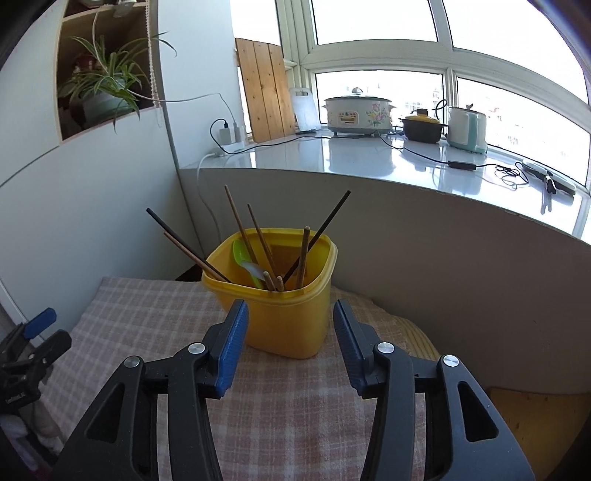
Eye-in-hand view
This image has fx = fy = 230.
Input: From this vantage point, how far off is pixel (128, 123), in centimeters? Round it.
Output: 41 cm
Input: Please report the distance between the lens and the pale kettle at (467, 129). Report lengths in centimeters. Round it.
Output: 49 cm
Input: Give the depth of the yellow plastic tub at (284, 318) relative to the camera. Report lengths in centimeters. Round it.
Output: 22 cm
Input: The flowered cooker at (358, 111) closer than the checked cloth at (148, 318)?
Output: no
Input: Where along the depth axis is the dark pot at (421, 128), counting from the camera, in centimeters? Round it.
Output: 62 cm
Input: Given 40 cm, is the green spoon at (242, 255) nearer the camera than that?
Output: yes
